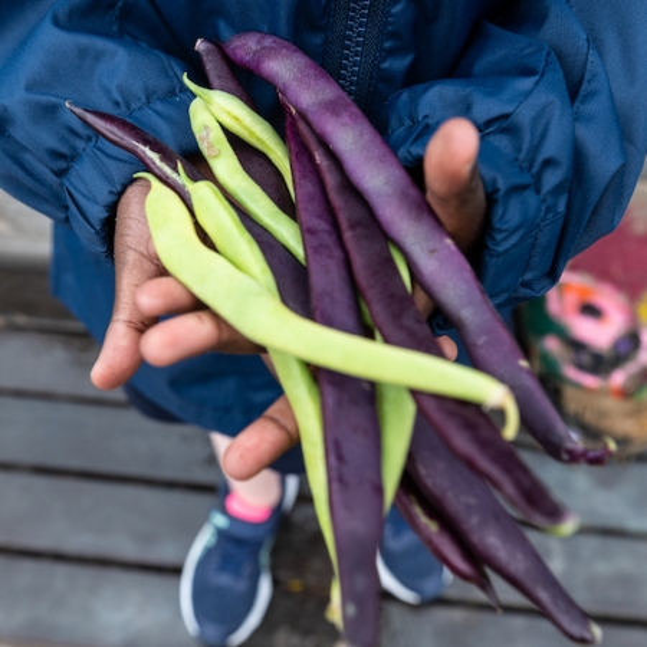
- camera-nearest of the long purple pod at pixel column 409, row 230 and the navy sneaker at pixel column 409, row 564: the long purple pod
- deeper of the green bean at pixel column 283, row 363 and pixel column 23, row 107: pixel column 23, row 107
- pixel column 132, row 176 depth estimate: 36.7 centimetres
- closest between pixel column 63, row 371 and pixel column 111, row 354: pixel column 111, row 354
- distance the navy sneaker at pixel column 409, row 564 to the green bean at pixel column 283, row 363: 28.4 centimetres
